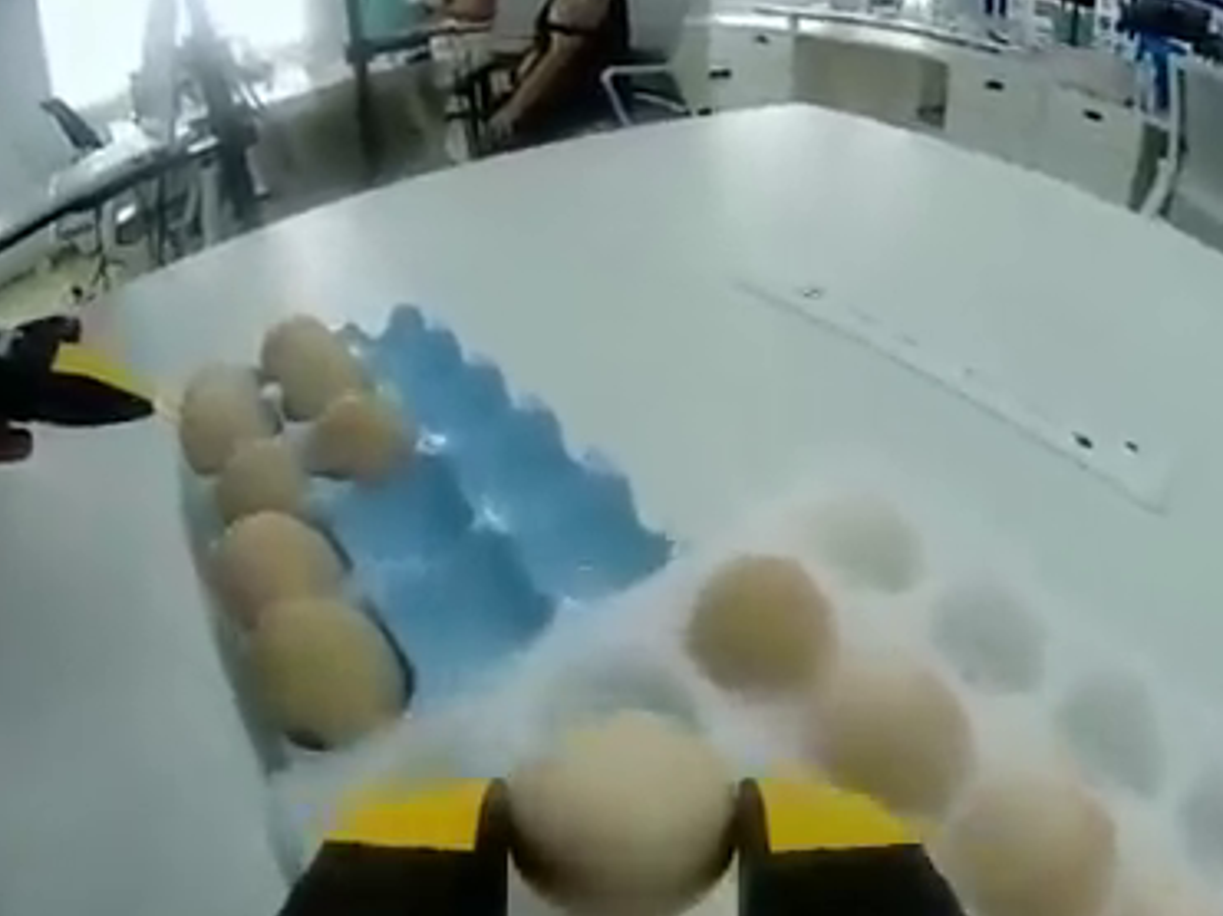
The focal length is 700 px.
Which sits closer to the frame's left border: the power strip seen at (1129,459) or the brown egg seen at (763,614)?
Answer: the brown egg
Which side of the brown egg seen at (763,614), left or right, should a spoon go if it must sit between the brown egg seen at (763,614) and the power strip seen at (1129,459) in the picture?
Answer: right
